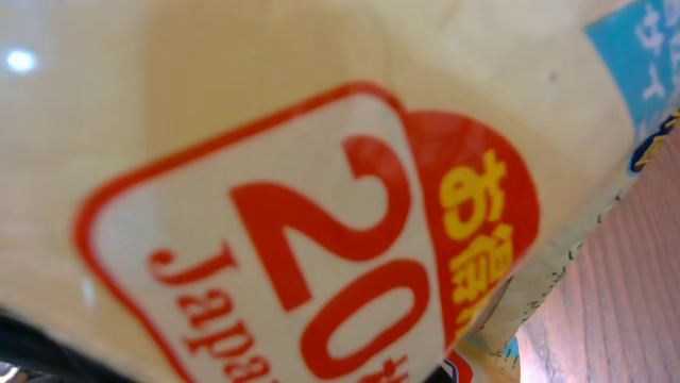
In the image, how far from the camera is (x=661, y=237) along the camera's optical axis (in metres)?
0.214

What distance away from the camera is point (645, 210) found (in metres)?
0.229

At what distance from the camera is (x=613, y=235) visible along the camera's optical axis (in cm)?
23.5

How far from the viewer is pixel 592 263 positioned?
9.26 inches

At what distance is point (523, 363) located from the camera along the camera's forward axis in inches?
9.19

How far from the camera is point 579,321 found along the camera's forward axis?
0.223 m

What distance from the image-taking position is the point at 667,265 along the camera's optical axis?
205mm

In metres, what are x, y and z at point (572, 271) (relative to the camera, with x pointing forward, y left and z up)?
(0.242, -0.167, -0.058)

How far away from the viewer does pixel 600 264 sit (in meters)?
0.231

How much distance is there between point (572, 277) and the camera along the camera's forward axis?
0.787ft
